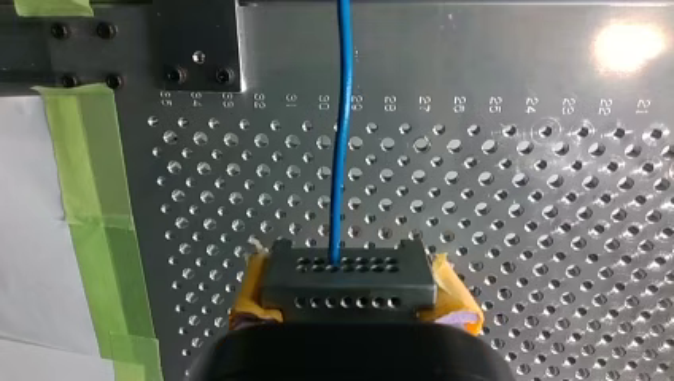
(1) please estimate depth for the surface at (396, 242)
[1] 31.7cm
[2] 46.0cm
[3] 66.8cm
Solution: 1
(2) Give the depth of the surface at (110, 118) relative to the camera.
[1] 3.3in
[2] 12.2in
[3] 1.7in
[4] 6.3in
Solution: 2
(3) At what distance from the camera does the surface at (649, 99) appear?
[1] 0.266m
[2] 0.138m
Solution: 1
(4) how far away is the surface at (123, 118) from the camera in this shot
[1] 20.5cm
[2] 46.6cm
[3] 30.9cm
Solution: 3
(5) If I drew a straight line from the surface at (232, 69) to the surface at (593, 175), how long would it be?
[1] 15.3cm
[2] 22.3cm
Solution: 2
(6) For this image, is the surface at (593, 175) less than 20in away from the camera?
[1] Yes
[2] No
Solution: 1
